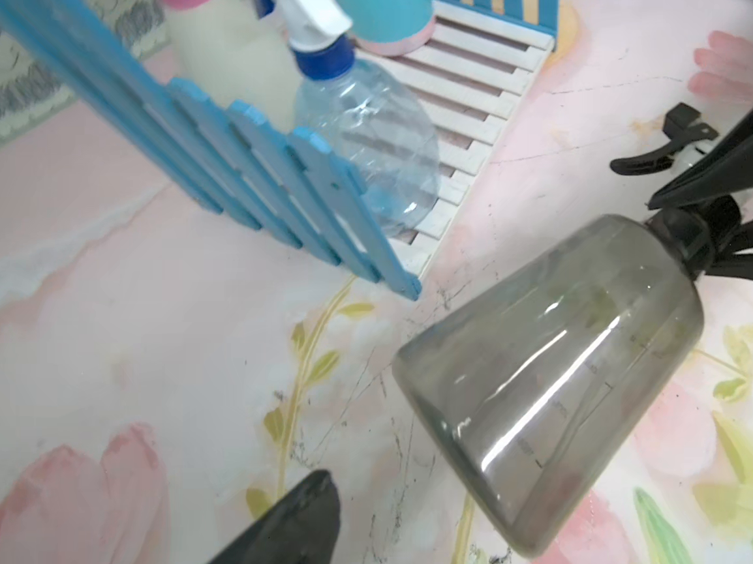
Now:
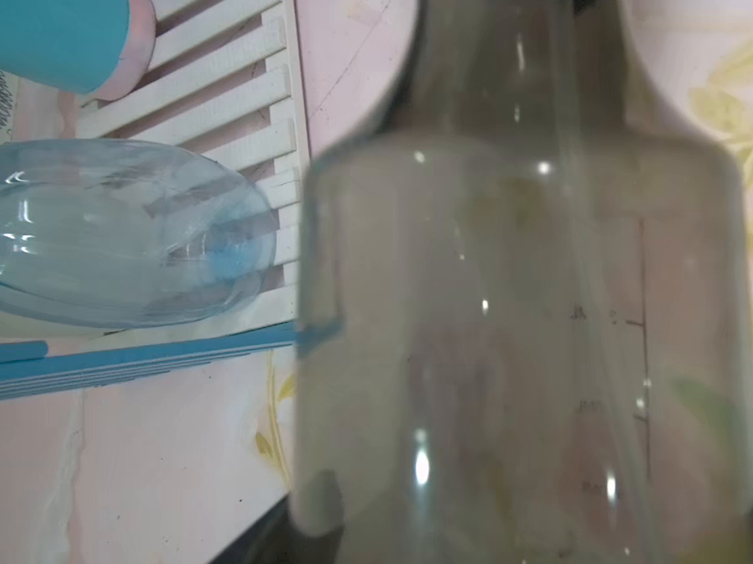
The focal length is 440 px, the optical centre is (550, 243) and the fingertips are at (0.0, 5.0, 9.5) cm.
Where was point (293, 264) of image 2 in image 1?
[431, 239]
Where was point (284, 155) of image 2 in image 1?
[466, 173]
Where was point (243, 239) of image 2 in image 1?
[404, 198]
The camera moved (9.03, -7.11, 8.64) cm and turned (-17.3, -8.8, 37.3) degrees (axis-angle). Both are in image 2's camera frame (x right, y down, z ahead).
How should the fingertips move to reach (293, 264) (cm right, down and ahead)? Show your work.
Same point in image 1: (431, 239)
Lens distortion: small
With the camera's turn undone = (431, 239) rotated by (17.3, 8.8, -37.3) degrees = (475, 166)
Shift in x = 475 − 293 = 182 px
Pixels from centre = 475 − 550 = -75 px
Depth = (focal length × move right − pixels from centre × move ahead) ÷ shift = (440 × 9.03 − (-75) × 8.64) ÷ 182 = (3973.2 − (-648)) ÷ 182 = 4621.2 ÷ 182 = 25.4 cm
Right of the camera = (x − centre x) × depth ÷ focal length = (293 − 550) × 25.4 ÷ 440 = -14.8 cm
Down from the camera = (y − centre y) × depth ÷ focal length = (264 − 243) × 25.4 ÷ 440 = 1.2 cm
Offset = (right, down, depth) − fingertips = (-14.8, 1.2, 25.4) − (0.0, 5.0, 9.5) = (-14.8, -3.8, 15.9) cm
Would the fingertips close on that exact spot? no
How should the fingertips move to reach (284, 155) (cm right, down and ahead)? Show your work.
Same point in image 1: (466, 173)
Lens distortion: small
With the camera's turn undone = (466, 173) rotated by (17.3, 8.8, -37.3) degrees = (457, 89)
Shift in x = 457 − 284 = 173 px
Pixels from centre = 457 − 550 = -93 px
Depth = (focal length × move right − pixels from centre × move ahead) ÷ shift = (440 × 9.03 − (-93) × 8.64) ÷ 173 = (3973.2 − (-803.52)) ÷ 173 = 4776.72 ÷ 173 = 27.6 cm
Right of the camera ≈ -16.7 cm
Down from the camera ≈ -5.2 cm
Offset = (right, down, depth) − fingertips = (-16.7, -5.2, 27.6) − (0.0, 5.0, 9.5) = (-16.7, -10.2, 18.1) cm
Would the fingertips close on that exact spot? no
